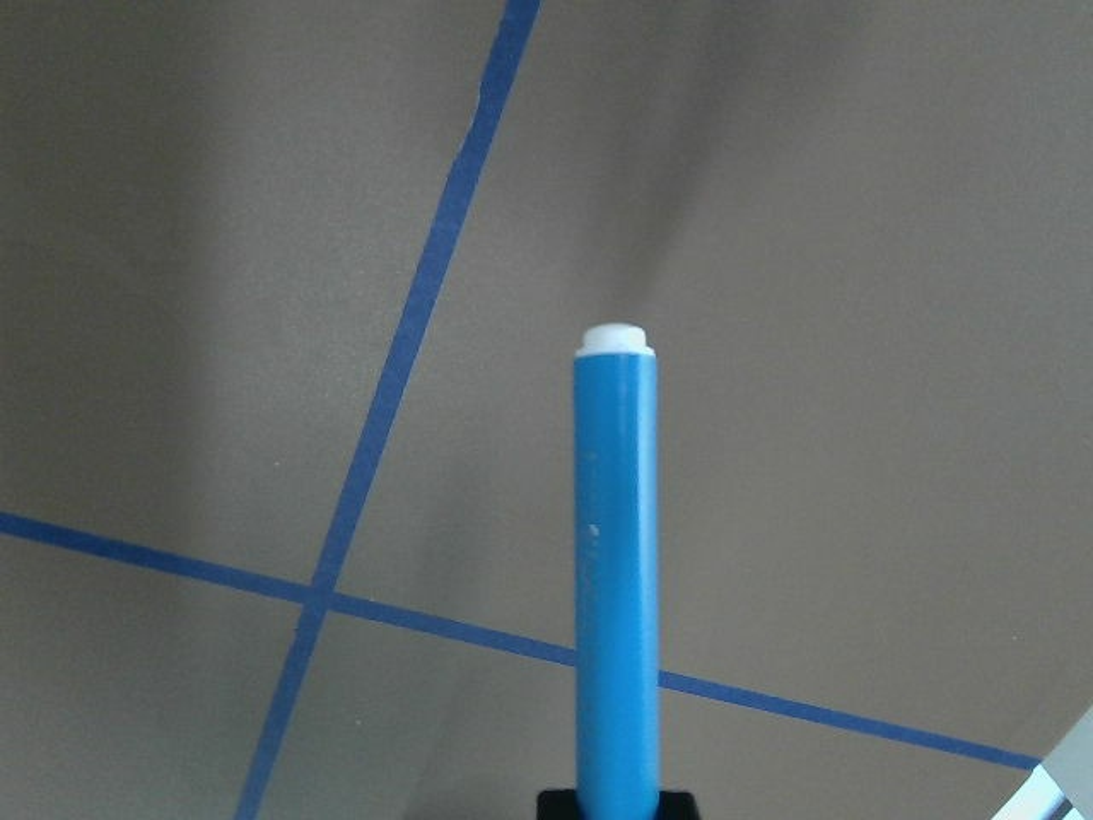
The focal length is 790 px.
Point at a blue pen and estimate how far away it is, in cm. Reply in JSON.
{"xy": [612, 366], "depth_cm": 12.7}
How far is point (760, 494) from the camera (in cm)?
34.0
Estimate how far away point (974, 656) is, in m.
0.397
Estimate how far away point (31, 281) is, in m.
0.270
